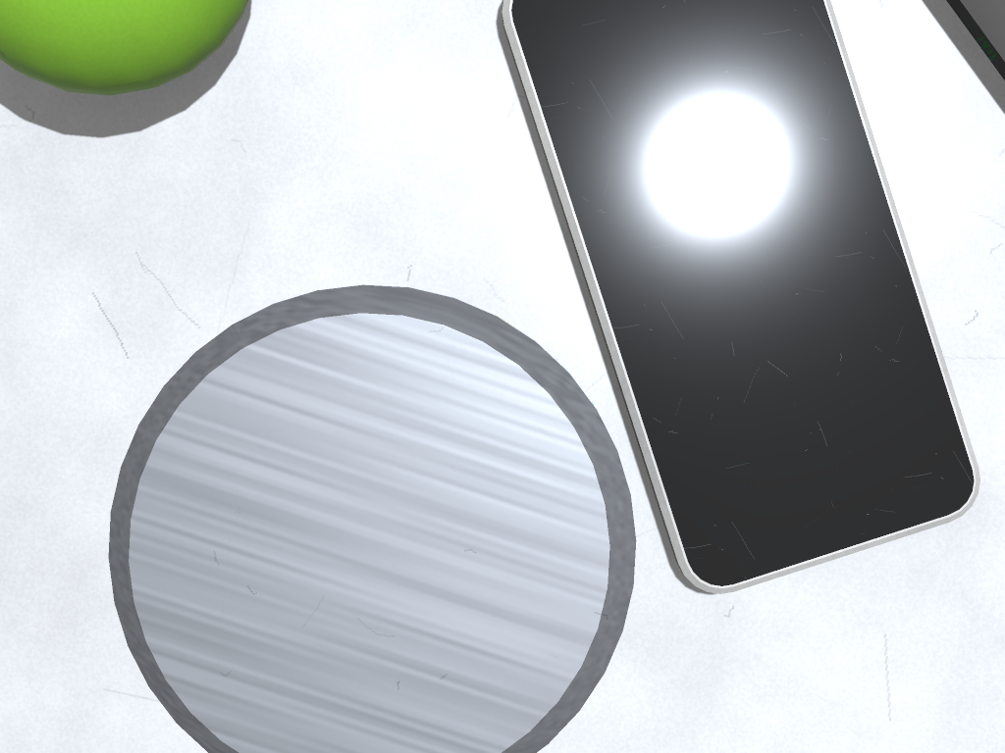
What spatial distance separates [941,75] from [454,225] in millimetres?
113

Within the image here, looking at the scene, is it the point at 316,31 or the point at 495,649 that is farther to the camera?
the point at 316,31

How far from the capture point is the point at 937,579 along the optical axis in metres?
0.285

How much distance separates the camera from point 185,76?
28.3cm

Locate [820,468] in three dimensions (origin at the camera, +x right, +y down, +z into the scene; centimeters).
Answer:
(6.9, 2.0, 27.6)

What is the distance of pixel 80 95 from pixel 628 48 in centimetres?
12.1

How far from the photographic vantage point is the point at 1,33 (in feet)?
0.777

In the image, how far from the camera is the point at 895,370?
0.905ft

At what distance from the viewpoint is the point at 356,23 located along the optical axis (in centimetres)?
28.2

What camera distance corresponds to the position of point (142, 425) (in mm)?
178

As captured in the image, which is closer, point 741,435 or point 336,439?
point 336,439

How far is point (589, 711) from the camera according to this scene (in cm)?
28.6

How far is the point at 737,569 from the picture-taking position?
0.909 feet

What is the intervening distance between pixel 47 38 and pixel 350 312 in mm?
102

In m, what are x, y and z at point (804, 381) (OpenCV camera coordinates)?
(0.065, 0.001, 0.276)

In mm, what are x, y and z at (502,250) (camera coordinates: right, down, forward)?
(0, -28, 284)

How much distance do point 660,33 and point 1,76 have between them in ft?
0.476

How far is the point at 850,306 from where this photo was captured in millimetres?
276

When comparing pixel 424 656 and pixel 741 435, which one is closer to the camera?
pixel 424 656

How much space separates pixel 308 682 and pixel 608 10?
0.163m

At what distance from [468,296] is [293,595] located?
0.121m
